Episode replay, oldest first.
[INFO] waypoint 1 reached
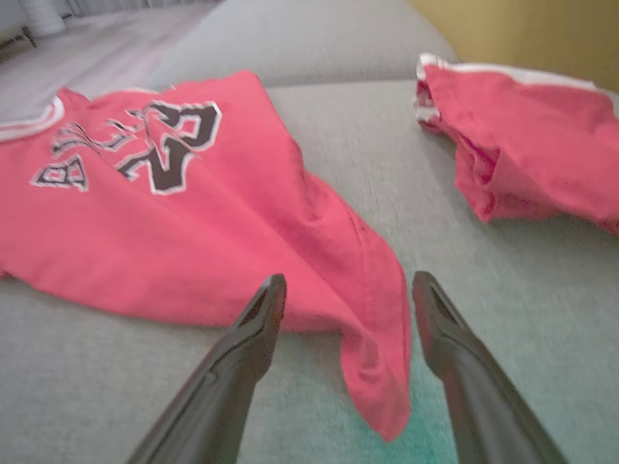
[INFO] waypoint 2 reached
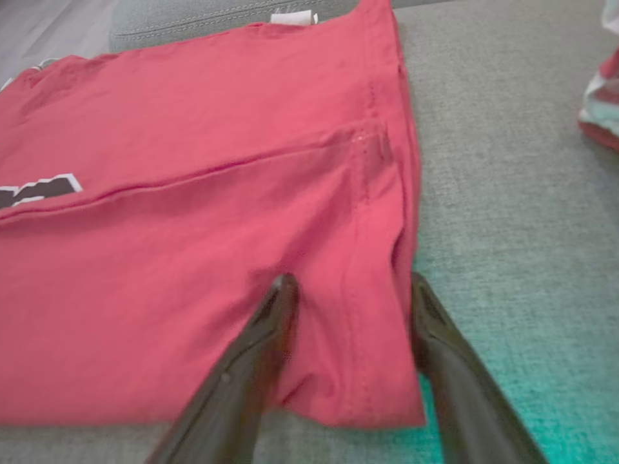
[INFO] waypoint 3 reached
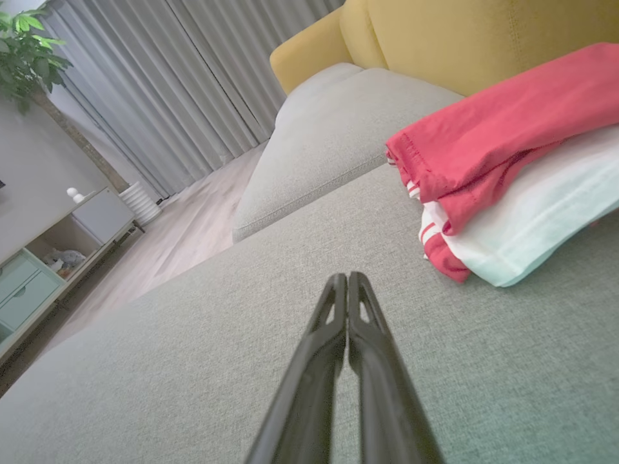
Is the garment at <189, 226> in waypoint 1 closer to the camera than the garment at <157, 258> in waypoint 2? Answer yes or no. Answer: no
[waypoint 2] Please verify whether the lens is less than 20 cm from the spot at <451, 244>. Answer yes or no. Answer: yes
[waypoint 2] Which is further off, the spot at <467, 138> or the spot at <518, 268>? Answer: spot at <467, 138>
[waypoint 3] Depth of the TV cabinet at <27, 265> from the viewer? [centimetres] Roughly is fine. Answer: 200
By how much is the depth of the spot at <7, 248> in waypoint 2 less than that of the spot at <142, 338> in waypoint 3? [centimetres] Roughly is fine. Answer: 20
